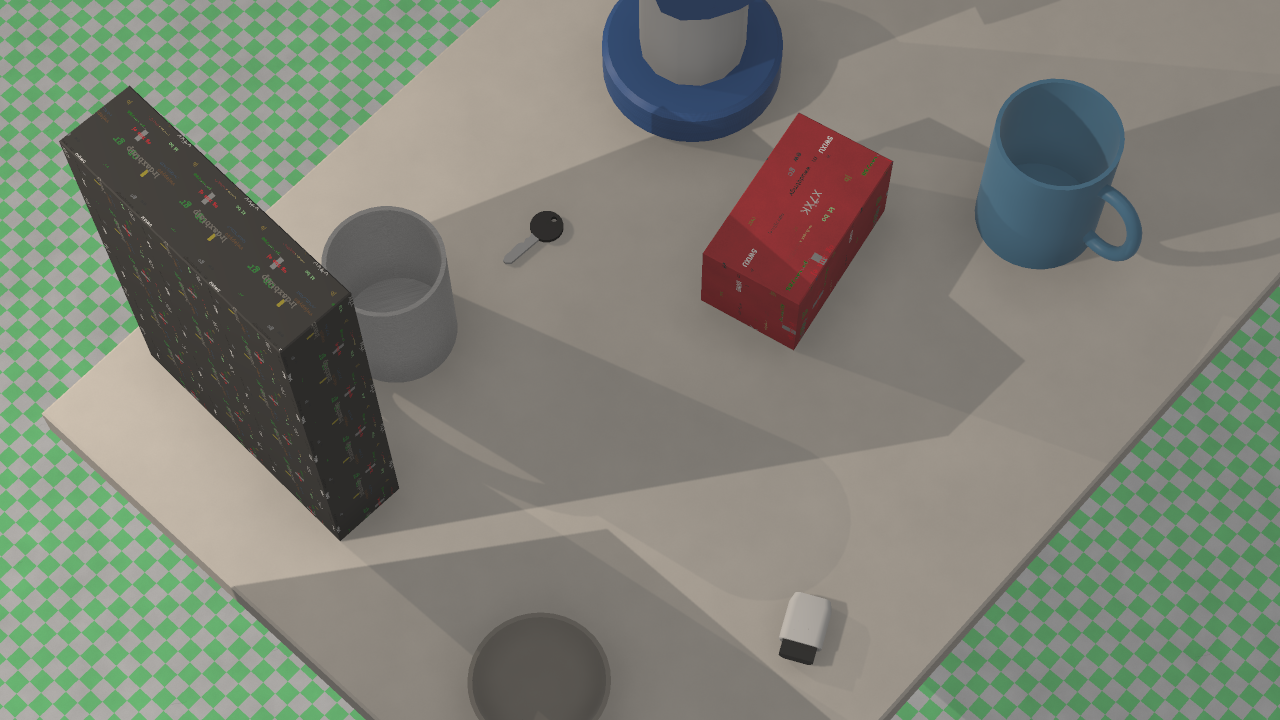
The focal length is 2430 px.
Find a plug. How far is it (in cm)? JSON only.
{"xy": [804, 627], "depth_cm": 150.9}
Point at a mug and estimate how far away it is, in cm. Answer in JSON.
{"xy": [394, 279], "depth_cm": 162.1}
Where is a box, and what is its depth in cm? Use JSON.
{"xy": [236, 310], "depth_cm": 130.5}
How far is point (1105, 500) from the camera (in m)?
2.354
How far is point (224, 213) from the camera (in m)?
1.330
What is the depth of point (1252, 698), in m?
2.269
